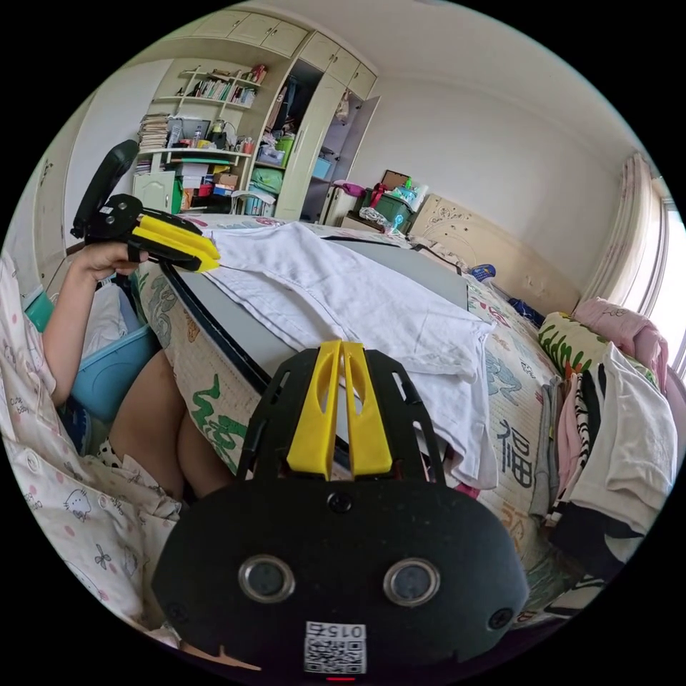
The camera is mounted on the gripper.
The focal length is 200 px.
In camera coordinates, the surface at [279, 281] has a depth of 32.1cm.
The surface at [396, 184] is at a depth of 237.5cm.
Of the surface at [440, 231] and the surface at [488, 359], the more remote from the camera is the surface at [440, 231].
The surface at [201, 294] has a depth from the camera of 24.9cm.
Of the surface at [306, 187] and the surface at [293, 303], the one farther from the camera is the surface at [306, 187].
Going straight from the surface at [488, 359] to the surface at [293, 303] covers 47.5cm.
